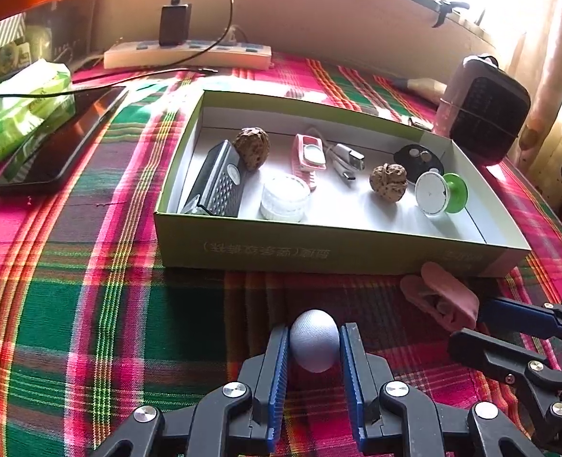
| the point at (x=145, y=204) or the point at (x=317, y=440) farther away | The point at (x=145, y=204) |
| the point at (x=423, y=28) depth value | 0.469 m |
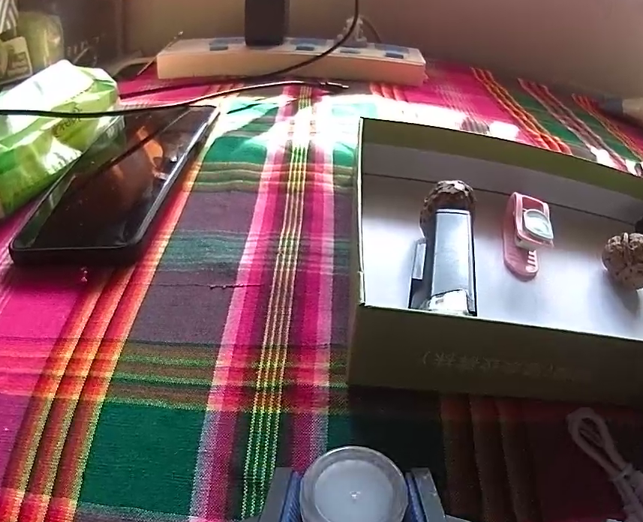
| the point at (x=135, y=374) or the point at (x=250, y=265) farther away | The point at (x=250, y=265) |
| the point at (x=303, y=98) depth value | 0.362 m |
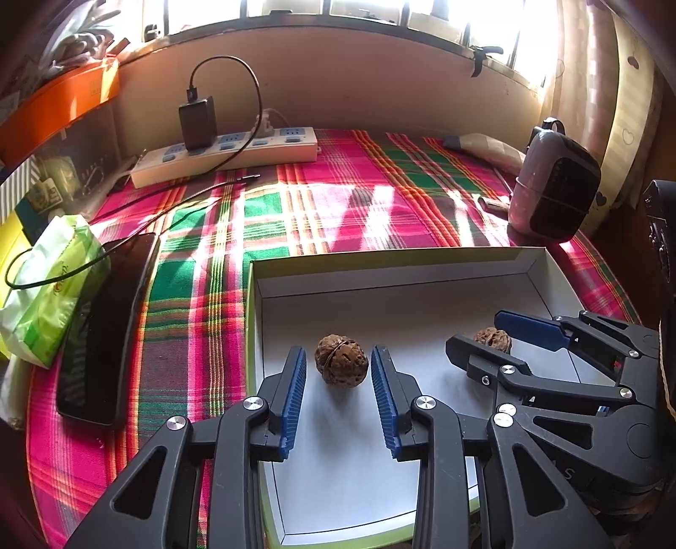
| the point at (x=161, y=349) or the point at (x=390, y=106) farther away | The point at (x=390, y=106) |
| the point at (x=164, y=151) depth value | 0.267 m |
